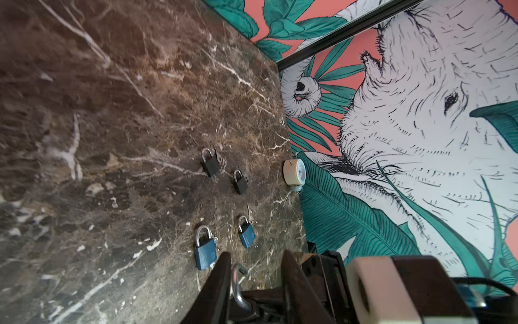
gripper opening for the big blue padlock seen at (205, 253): 36 millimeters
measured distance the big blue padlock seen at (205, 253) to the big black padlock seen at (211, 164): 145 millimeters
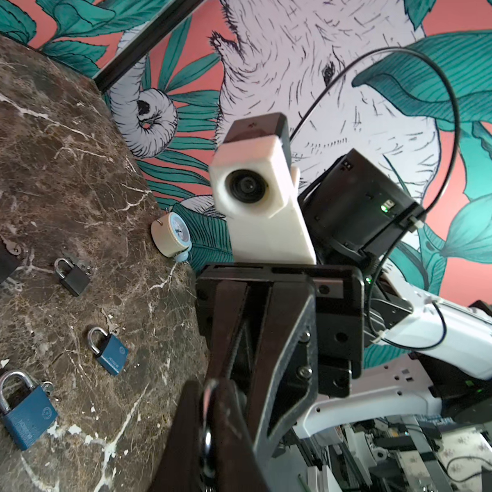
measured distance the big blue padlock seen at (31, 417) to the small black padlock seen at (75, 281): 151 millimeters
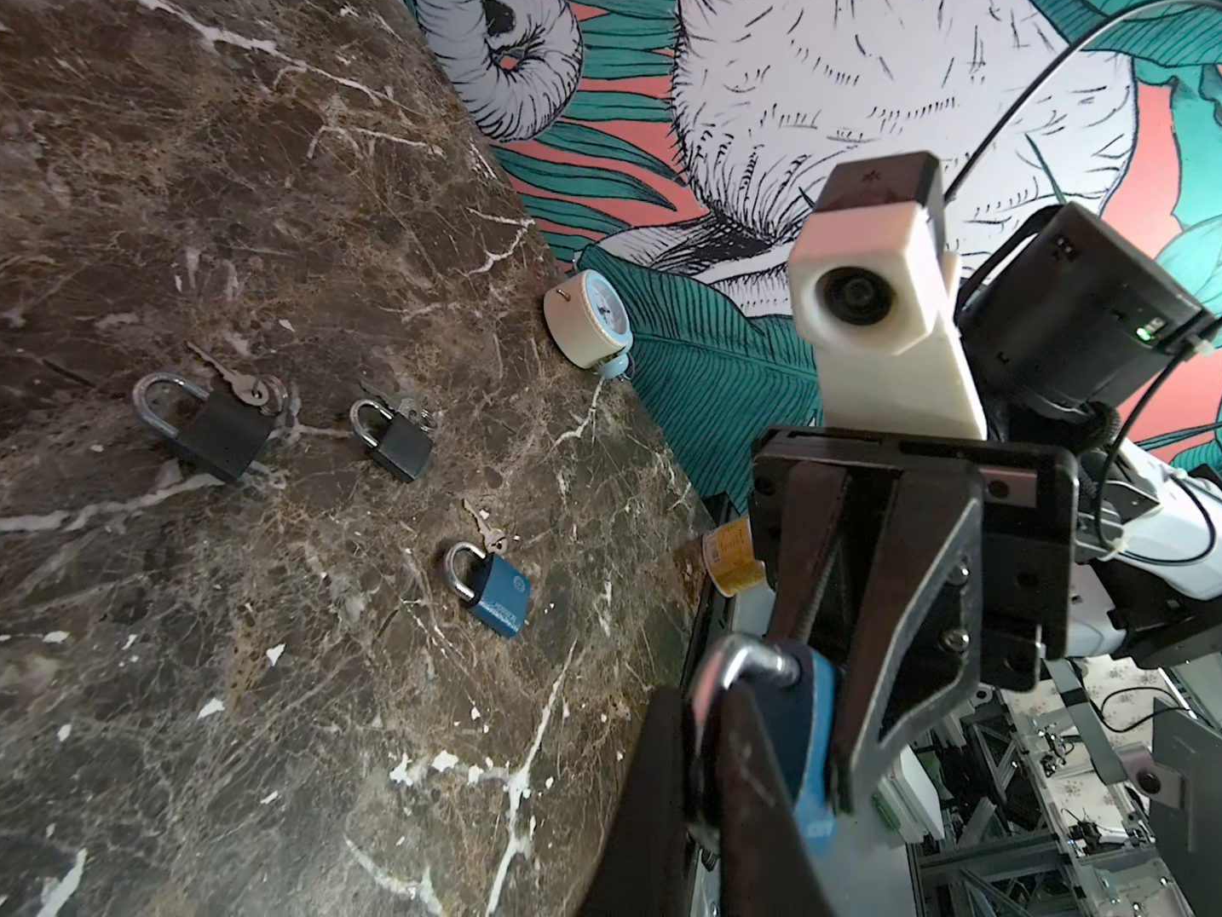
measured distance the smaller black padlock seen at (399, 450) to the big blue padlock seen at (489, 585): 93 millimeters
